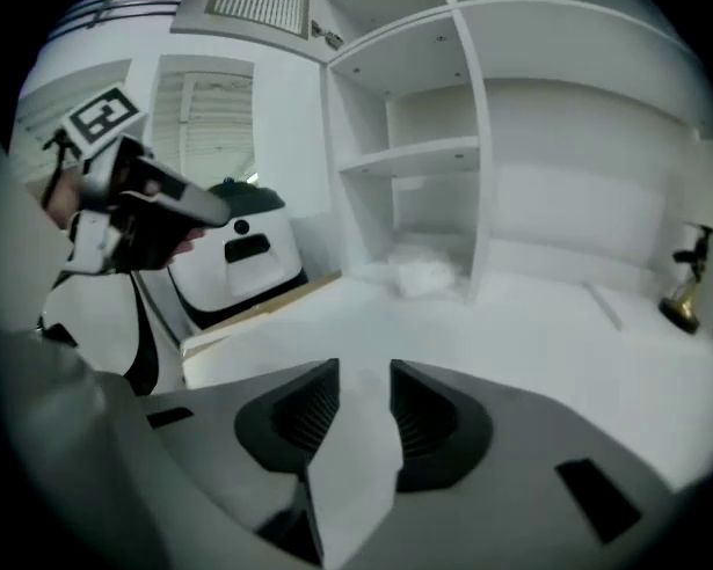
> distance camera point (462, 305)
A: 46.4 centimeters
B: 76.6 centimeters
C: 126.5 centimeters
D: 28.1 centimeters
D
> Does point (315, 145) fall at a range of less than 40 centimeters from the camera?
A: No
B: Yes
A
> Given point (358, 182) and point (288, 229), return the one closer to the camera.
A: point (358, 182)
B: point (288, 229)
A
